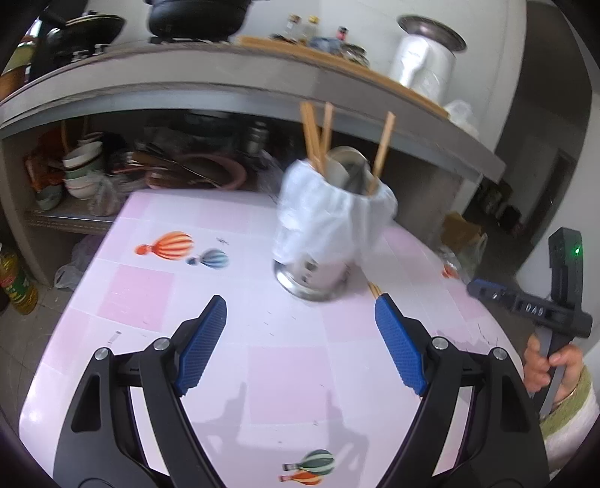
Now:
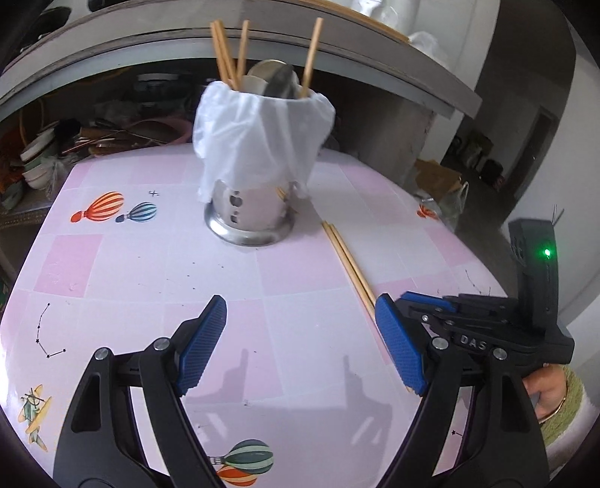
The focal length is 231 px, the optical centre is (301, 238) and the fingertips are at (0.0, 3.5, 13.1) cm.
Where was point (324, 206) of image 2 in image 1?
[369, 268]
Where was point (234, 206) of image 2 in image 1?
[308, 270]
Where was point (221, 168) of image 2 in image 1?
[311, 245]
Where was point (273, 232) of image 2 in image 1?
[332, 291]
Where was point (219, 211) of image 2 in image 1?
[291, 269]
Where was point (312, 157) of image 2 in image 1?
[376, 239]
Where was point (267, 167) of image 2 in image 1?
[346, 248]
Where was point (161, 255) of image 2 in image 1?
[238, 302]
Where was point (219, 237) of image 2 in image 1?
[288, 290]
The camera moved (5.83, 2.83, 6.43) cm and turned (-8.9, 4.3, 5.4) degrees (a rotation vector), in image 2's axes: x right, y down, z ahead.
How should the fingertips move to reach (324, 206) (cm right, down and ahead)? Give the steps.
Same point in image 1: (369, 268)
Lens distortion: too large to triangulate
Depth ≈ 34.8 cm
Right of the camera = (x - centre x) · depth / focal length = (324 - 301) · 34.8 / 231 = 3.5 cm
Down from the camera = (y - centre y) · depth / focal length = (206 - 238) · 34.8 / 231 = -4.8 cm
Offset = (right, down, depth) - fingertips = (3.5, -4.8, 34.8) - (0.0, 3.5, 13.1) = (3.5, -8.3, 21.7) cm
If I closed now, would that point be between the fingertips? no
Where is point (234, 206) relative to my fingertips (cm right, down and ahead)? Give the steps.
Same point in image 1: (308, 270)
Lens distortion: small
With the camera's turn undone = (308, 270) rotated by (8.9, -4.3, -5.4) degrees = (292, 234)
Disparity in x = 292 - 234 = 58 px
Pixels from centre = 292 - 301 = -9 px
Depth = (focal length · move right - pixels from centre · move ahead) / disparity = (231 · 5.83 - (-9) · 6.43) / 58 = (1346.73 - (-57.87)) / 58 = 1404.6 / 58 = 24.2 cm
Right of the camera ≈ -7.3 cm
Down from the camera ≈ -3.5 cm
Offset = (right, down, depth) - fingertips = (-7.3, -3.5, 24.2) - (0.0, 3.5, 13.1) = (-7.3, -7.0, 11.1) cm
If I closed now, would that point be between the fingertips? no
